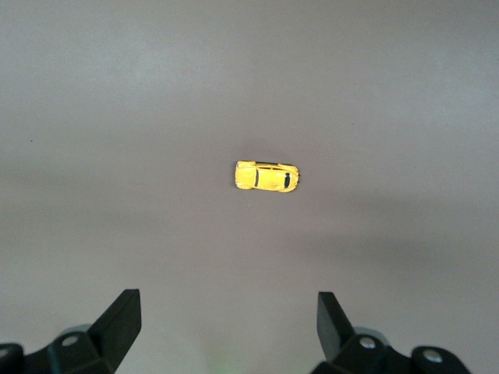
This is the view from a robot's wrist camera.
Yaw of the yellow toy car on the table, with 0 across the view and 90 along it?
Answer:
3°
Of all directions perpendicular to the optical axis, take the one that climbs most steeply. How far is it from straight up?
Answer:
76°
